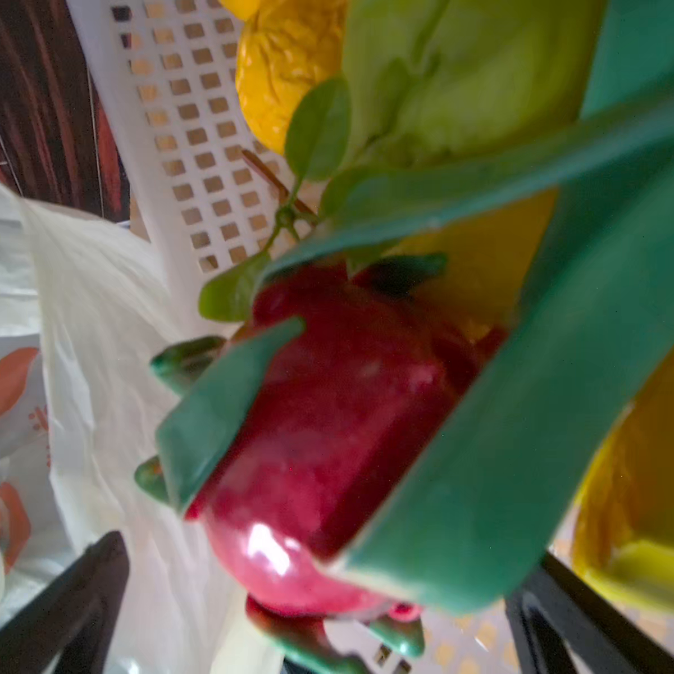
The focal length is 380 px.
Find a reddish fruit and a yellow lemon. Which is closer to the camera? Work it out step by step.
Reddish fruit: pixel (363, 387), depth ≈ 7.0 cm
Yellow lemon: pixel (292, 36), depth ≈ 12.6 cm
Depths: 7.0 < 12.6
Answer: reddish fruit
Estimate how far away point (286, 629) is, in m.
0.09
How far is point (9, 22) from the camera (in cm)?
37.3
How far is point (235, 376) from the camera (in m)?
0.07
